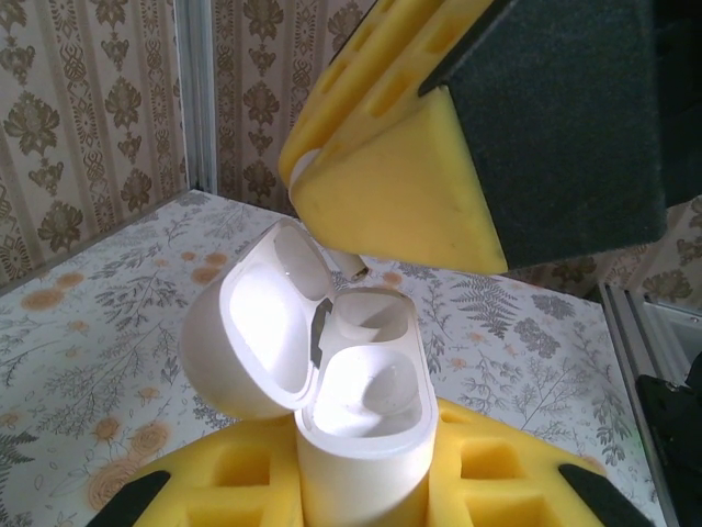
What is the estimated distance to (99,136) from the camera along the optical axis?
23.35 inches

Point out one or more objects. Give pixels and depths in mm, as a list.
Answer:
- white charging case (362, 406): 67 mm
- case lid (258, 329): 63 mm

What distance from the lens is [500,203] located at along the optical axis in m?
0.068

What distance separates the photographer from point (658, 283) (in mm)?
656

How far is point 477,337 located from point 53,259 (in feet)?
1.864

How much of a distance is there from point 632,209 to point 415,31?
0.062 metres

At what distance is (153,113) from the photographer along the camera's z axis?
677 millimetres

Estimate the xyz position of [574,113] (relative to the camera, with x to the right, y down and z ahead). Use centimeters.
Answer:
(3.3, -2.2, 6.3)

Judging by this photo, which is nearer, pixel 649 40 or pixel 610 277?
pixel 649 40

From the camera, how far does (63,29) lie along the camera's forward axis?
503 mm

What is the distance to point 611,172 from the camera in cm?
6.9

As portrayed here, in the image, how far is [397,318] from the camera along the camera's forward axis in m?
0.088

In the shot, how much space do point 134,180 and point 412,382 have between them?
2.383 ft

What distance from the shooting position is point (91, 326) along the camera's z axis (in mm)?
460

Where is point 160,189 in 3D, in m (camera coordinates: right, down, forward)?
(-0.340, -0.131, 0.745)

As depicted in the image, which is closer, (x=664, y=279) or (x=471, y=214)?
(x=471, y=214)

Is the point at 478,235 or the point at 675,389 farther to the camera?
the point at 675,389

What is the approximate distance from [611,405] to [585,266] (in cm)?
27.4
